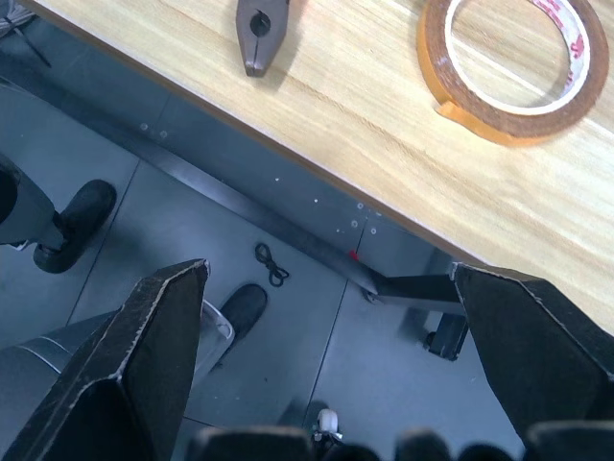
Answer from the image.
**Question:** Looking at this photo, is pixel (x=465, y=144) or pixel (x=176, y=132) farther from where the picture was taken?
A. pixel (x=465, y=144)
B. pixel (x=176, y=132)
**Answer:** B.

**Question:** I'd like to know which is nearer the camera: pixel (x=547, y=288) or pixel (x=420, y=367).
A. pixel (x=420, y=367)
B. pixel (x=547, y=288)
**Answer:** B.

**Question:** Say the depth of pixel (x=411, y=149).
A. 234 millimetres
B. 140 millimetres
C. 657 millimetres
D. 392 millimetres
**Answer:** A.

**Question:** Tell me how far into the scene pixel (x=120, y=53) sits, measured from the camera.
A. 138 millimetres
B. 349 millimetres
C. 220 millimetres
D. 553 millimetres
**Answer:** C.

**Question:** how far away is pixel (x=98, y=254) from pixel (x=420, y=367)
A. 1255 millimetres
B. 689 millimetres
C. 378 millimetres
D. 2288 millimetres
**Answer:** B.

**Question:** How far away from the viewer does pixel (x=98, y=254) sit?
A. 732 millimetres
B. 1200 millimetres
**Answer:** A.

